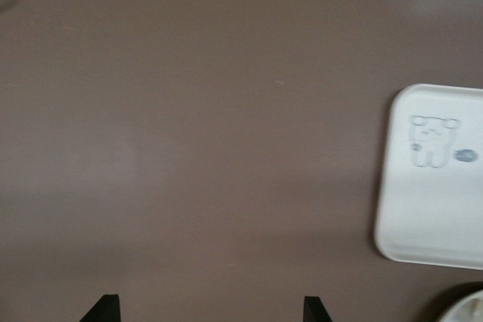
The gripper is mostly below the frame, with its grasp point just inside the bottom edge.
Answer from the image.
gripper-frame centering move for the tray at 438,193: Right 27.4 centimeters, then up 4.6 centimeters.
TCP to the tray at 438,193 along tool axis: 23.5 centimeters.
